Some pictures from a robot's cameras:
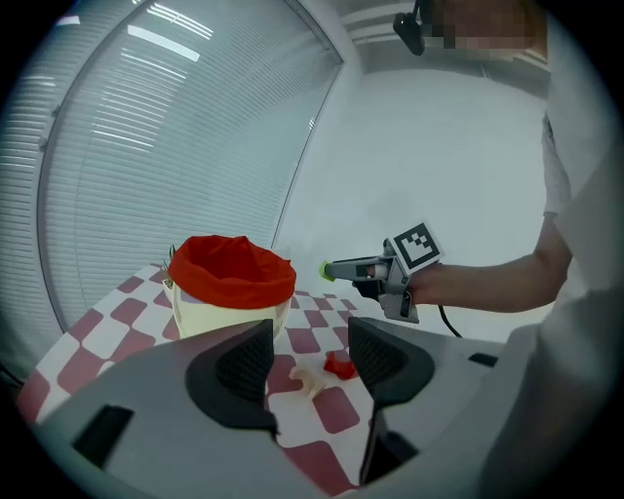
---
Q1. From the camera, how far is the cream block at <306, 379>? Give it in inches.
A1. 8.4 in.

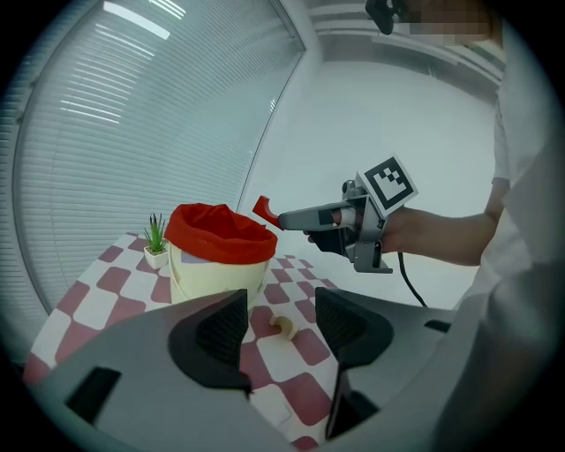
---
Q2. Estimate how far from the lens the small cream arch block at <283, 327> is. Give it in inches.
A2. 9.8 in.

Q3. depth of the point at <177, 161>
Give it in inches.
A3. 17.5 in.

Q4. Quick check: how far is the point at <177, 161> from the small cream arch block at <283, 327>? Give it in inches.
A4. 27.5 in.

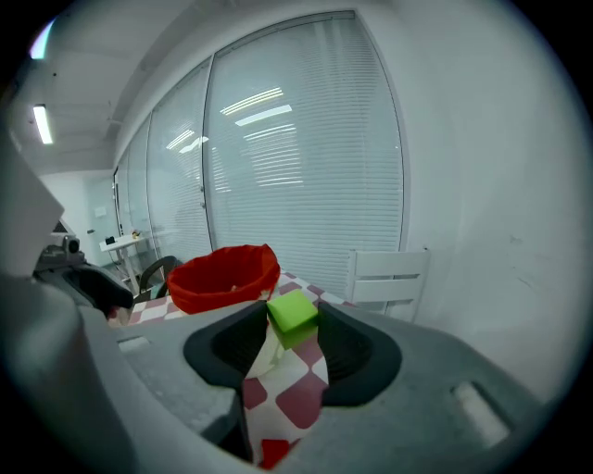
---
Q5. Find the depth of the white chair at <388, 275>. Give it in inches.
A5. 20.2 in.

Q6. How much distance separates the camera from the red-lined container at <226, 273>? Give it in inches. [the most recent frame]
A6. 11.3 in.

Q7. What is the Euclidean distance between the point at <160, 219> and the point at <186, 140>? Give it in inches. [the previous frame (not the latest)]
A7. 15.4 in.

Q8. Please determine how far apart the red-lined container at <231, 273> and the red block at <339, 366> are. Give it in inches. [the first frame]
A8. 11.8 in.

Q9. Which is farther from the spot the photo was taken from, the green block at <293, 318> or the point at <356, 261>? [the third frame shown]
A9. The point at <356, 261>.

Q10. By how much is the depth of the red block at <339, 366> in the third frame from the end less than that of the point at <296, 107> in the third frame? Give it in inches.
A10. 10.8 in.

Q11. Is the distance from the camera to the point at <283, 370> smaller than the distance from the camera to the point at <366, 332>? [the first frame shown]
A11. No.

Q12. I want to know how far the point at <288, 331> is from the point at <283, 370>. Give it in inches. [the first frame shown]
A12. 4.6 in.

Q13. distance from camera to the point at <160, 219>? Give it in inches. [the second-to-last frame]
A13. 11.0 in.

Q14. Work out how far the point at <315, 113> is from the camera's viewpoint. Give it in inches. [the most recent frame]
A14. 20.4 in.

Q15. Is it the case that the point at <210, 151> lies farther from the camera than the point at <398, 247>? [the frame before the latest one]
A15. Yes.

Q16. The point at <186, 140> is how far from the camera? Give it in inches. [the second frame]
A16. 17.2 in.

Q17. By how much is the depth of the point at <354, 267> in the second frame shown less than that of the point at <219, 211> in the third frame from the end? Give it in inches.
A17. 15.6 in.

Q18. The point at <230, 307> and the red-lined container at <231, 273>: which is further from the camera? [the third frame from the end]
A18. The red-lined container at <231, 273>.

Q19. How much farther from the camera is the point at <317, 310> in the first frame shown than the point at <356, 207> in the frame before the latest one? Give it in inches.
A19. 13.2 in.

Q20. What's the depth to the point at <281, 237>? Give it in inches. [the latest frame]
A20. 27.9 in.

